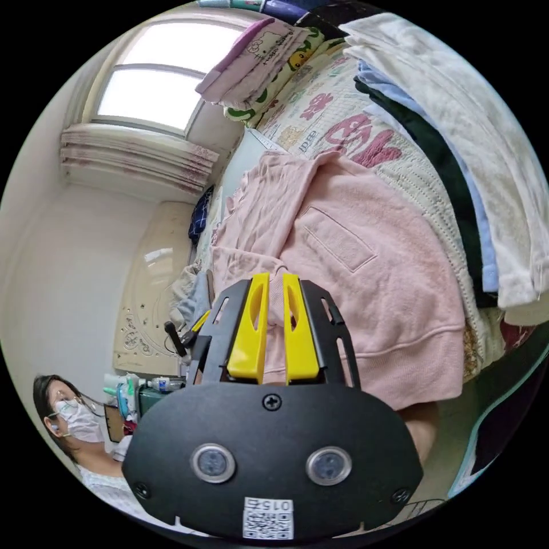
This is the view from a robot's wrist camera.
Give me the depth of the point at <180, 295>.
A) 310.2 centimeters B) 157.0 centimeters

B)

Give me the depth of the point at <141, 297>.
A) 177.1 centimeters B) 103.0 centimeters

A)

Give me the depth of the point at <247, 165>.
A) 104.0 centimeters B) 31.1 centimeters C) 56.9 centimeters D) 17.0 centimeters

A)

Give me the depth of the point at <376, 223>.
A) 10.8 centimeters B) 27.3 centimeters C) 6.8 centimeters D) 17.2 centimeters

B)

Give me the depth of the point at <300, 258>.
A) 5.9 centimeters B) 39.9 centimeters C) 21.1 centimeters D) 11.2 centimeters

B)

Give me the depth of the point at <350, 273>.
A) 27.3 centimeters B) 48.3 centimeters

A)

